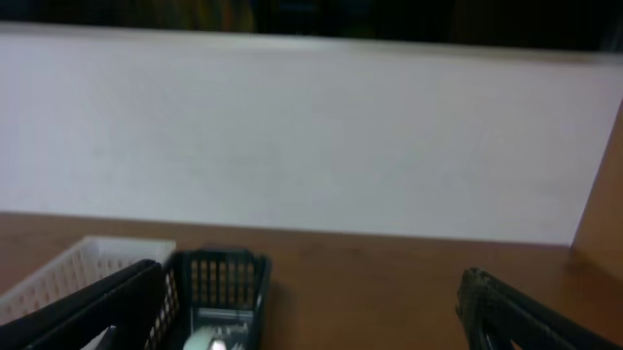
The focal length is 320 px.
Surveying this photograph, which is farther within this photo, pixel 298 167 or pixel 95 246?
pixel 298 167

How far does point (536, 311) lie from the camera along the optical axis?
0.068 metres

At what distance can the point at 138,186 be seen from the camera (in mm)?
626

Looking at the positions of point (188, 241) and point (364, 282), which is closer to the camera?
point (364, 282)

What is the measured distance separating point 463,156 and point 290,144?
1.063 feet

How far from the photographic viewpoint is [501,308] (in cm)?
7.6

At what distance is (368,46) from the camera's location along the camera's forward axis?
0.538 meters

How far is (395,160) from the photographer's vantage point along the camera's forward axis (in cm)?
59.2

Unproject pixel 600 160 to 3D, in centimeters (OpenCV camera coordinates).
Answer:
(54.4, -2.4, 58.4)

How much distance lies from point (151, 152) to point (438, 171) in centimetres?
54.9

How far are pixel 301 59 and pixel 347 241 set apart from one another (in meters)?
0.348

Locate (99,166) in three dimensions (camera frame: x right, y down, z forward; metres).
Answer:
(-0.411, -0.014, 0.617)

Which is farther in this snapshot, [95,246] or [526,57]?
[526,57]

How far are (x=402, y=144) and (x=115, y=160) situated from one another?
21.72 inches

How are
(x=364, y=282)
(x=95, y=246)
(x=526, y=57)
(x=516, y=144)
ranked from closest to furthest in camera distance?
(x=95, y=246) → (x=364, y=282) → (x=526, y=57) → (x=516, y=144)

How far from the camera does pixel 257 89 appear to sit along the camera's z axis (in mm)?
559

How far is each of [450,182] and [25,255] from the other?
29.53 inches

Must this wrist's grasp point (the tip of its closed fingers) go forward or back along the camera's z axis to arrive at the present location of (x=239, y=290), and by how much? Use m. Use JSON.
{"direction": "forward", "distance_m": 0.306}

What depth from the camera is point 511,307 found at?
0.073 metres

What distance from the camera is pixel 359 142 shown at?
582 millimetres

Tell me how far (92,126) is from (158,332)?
1.440 ft

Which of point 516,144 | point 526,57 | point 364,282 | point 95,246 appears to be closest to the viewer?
point 95,246

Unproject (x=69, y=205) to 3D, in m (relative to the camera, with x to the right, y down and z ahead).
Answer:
(-0.495, 0.066, 0.647)

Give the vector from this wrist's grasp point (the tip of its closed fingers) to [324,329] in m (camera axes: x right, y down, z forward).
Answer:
(0.020, 0.163, 0.304)

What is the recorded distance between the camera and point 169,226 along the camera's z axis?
2.083 feet

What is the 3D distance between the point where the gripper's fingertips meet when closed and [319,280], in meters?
0.423

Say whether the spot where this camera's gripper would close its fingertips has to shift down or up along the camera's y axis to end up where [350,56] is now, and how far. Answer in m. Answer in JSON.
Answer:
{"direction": "up", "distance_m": 0.235}
